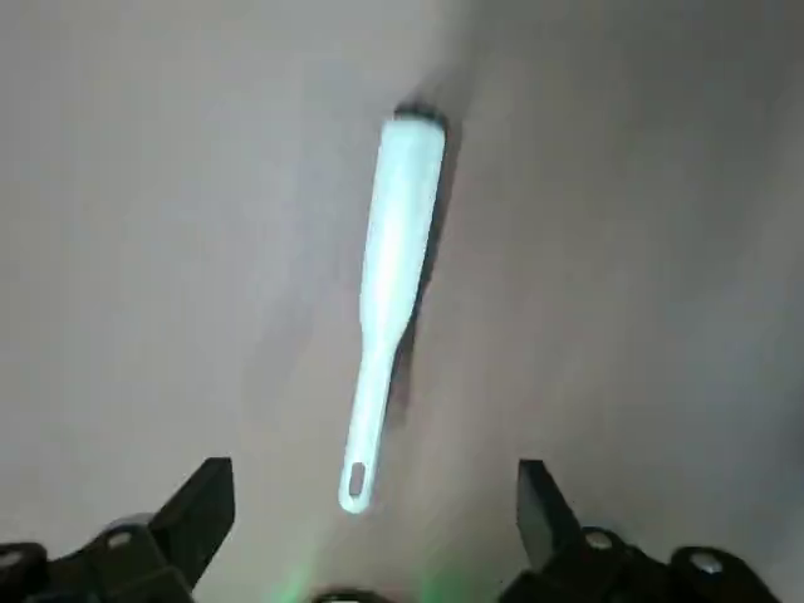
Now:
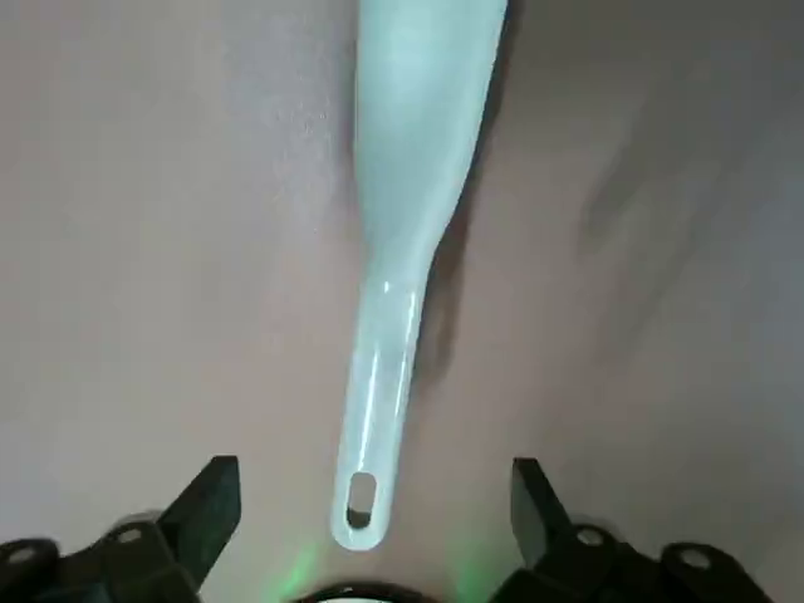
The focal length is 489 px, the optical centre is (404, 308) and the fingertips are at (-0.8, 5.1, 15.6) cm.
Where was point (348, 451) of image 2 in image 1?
[351, 445]
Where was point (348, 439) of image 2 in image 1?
[352, 436]
